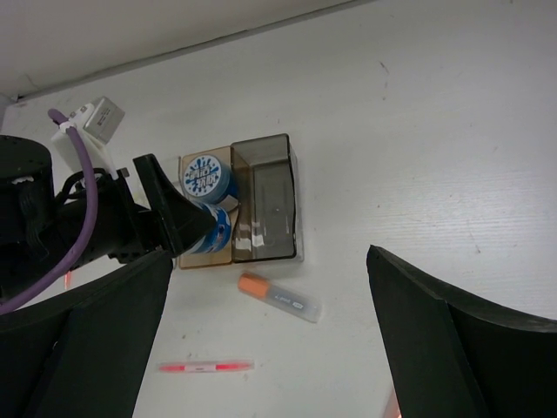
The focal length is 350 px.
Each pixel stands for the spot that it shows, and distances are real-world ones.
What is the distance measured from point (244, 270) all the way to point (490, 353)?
16.95 inches

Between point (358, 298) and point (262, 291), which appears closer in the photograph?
point (358, 298)

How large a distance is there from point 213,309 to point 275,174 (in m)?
0.21

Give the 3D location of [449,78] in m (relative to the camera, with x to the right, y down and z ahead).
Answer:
(0.224, -0.176, 0.451)

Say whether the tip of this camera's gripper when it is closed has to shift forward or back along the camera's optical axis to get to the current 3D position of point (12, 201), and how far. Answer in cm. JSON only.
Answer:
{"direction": "forward", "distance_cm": 6.7}

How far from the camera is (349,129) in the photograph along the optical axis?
48.1 centimetres

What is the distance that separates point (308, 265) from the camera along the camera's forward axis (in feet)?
1.48

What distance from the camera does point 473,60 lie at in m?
0.45

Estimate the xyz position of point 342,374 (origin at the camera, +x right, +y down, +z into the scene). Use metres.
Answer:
(0.073, 0.192, 0.404)

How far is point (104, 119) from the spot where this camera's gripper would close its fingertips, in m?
0.24

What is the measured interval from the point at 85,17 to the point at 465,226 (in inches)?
26.87

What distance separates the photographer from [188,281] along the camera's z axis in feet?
1.66

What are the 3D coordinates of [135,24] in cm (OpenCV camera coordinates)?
(-25.6, -33.0, 60.1)

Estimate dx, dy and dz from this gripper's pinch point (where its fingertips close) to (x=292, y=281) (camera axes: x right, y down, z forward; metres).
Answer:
(0.022, 0.073, 0.304)

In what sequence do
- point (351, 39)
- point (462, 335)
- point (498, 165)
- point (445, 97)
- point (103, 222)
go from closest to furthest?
point (462, 335) → point (103, 222) → point (498, 165) → point (445, 97) → point (351, 39)

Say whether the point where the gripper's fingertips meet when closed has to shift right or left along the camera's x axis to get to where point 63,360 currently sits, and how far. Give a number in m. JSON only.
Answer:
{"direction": "left", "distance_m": 0.043}

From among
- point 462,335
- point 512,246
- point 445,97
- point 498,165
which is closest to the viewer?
point 462,335

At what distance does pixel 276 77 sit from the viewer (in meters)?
0.55

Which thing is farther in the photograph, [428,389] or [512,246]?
[512,246]

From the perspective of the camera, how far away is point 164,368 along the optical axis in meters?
0.48

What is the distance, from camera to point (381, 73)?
0.49m

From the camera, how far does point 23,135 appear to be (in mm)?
744

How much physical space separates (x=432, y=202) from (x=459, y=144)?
0.08 metres

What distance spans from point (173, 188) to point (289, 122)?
0.24m

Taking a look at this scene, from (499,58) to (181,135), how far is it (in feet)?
1.56

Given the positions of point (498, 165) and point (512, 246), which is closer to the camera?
point (512, 246)

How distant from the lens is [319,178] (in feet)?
1.57
